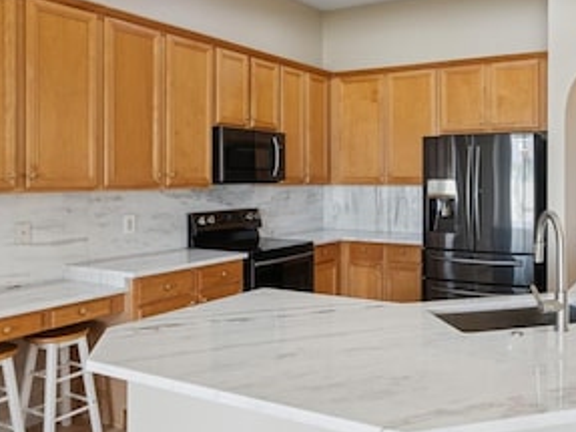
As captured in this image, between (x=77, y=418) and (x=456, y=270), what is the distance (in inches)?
104

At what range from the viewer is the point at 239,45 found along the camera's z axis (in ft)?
15.5

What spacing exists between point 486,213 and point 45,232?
9.41 feet

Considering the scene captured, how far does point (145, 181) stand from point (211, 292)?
31.8 inches

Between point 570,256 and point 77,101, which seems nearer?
point 77,101

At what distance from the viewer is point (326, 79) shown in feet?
17.8

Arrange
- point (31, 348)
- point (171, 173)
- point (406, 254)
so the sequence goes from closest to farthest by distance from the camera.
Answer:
1. point (31, 348)
2. point (171, 173)
3. point (406, 254)

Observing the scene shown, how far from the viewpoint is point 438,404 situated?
4.34 ft

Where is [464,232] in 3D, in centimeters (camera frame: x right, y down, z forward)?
(134, 12, 428)

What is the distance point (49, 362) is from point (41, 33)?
1.68 meters

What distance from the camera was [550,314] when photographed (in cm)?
215

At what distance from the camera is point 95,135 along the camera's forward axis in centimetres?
356

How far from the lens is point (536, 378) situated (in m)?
1.46

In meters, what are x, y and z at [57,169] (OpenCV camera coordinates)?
(-1.20, -0.25, 3.39)

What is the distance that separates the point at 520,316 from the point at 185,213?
287cm

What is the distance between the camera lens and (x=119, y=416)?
3.53m

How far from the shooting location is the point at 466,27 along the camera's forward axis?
4847mm

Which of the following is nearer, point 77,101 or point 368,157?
point 77,101

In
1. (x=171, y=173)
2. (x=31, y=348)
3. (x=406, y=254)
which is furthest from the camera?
(x=406, y=254)

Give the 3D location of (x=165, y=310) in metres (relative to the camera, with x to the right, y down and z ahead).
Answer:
(-0.68, 0.55, 3.63)

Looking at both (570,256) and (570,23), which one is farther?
(570,256)

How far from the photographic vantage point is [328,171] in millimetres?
5450

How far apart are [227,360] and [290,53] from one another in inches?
161
